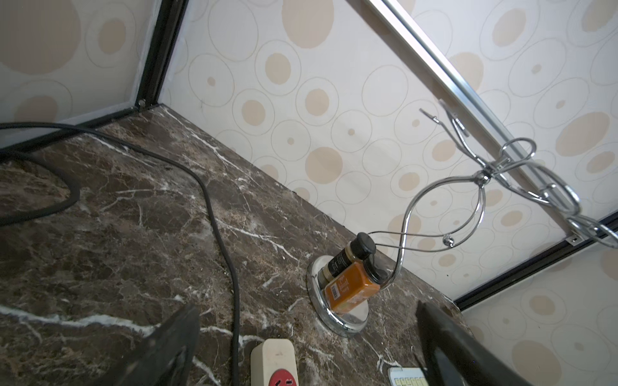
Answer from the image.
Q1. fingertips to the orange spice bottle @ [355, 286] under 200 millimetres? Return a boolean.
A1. false

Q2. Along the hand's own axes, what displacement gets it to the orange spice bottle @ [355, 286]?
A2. right: 76 millimetres; down: 185 millimetres; forward: 176 millimetres

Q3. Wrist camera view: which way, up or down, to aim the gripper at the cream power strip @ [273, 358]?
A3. down

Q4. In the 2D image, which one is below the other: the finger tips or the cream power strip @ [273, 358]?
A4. the cream power strip @ [273, 358]

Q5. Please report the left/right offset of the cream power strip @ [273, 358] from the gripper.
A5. left: 38 millimetres

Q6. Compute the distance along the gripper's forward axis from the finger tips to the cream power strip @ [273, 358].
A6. 80 millimetres

